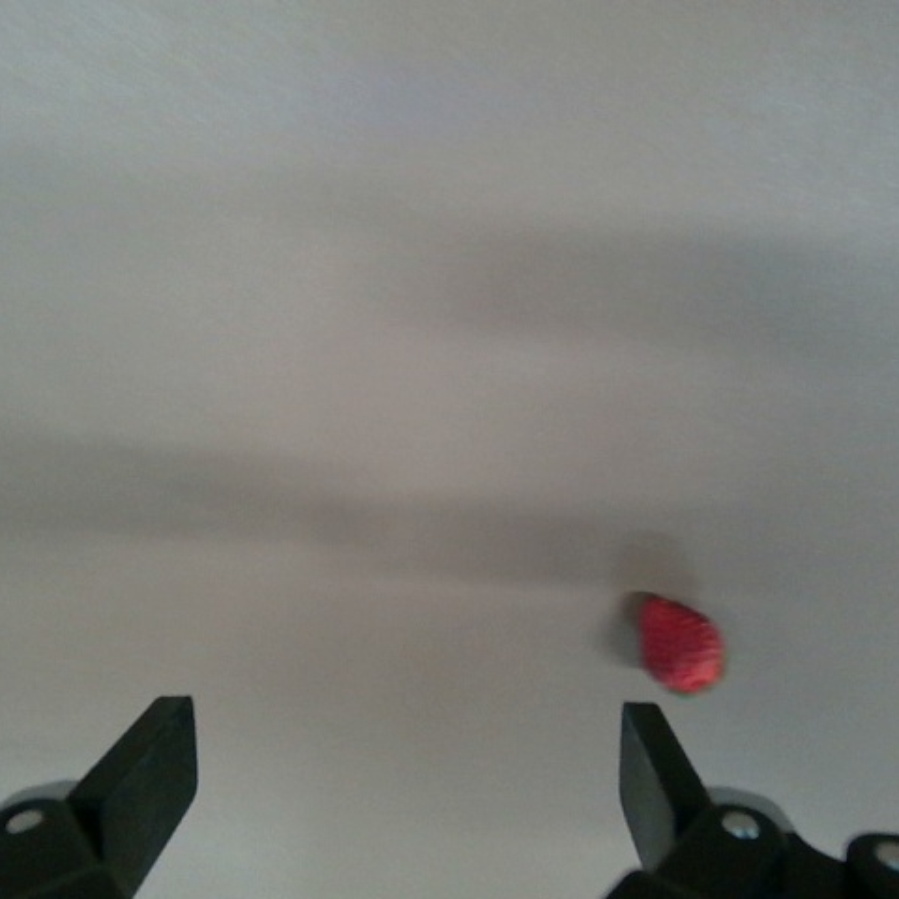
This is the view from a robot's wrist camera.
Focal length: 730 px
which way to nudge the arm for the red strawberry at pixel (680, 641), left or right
Right
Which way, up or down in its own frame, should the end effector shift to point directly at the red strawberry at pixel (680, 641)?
Down
